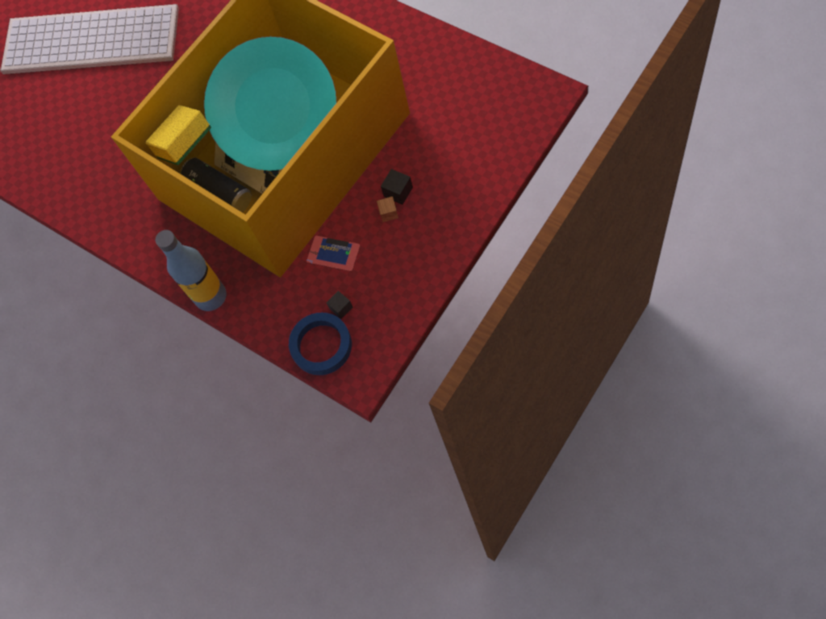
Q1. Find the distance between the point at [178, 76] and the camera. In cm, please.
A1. about 174 cm

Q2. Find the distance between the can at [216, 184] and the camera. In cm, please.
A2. about 182 cm

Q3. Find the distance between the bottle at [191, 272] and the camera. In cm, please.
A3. about 166 cm

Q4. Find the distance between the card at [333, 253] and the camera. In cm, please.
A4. about 180 cm

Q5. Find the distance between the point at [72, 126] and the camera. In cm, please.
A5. about 198 cm

